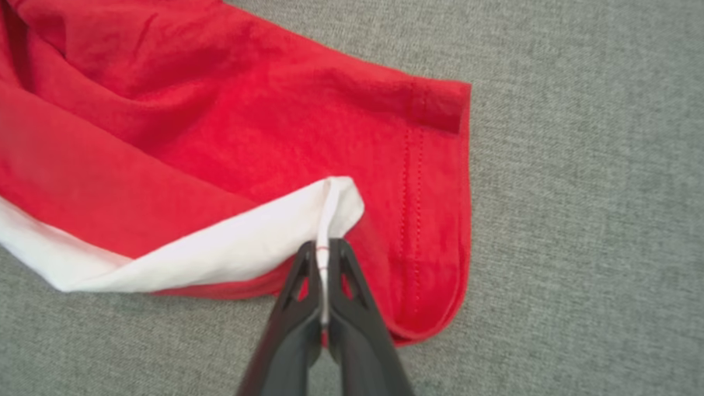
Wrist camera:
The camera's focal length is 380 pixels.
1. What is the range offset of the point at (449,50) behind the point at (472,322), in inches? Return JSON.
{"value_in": 1.0}
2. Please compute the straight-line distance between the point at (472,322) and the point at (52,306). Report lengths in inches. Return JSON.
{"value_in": 5.6}
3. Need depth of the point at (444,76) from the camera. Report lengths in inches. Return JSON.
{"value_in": 5.6}
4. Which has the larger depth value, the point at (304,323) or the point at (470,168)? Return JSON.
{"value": "point at (470,168)"}
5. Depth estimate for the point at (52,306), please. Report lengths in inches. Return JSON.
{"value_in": 4.8}
